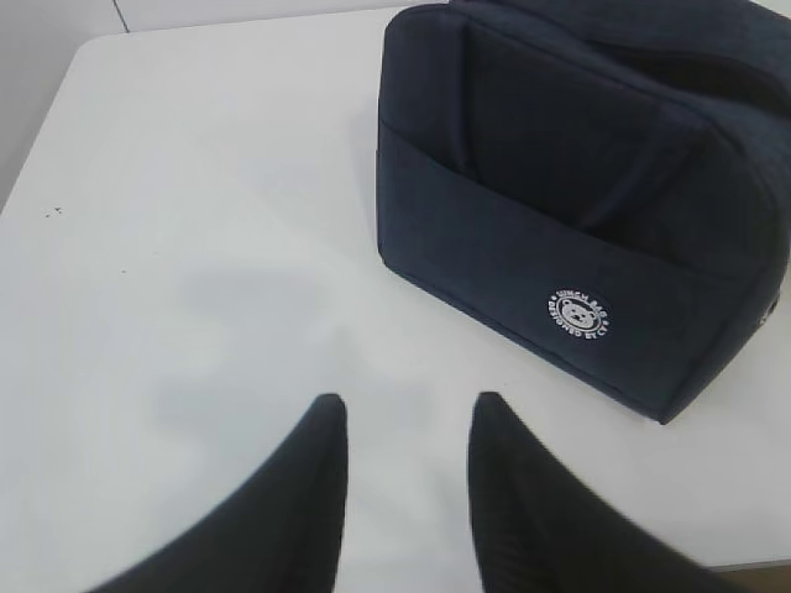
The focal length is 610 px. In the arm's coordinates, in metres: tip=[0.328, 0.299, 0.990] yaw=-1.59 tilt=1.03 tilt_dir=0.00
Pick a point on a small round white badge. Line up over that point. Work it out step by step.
Small round white badge: pixel (580, 316)
Where the gripper would land: below the image
Error right in the image ≈ 0.090 m
Error up in the image ≈ 0.137 m
Image right, in the arm's axes = (cos(yaw), sin(yaw)) = (cos(-1.59), sin(-1.59)) = (-0.019, -1.000)
Image up, in the arm's axes = (-sin(yaw), cos(yaw)) = (1.000, -0.019)
Move = error right × image right + error up × image up = 0.090 × (-0.019, -1.000) + 0.137 × (1.000, -0.019) = (0.135, -0.093) m
New position = tip + move = (0.328, 0.299) + (0.135, -0.093) = (0.463, 0.206) m
Distance to move = √(0.135² + (-0.093)²) = 0.164 m
Lined up already (within 0.02 m)? 0.164 ≥ 0.02, so no
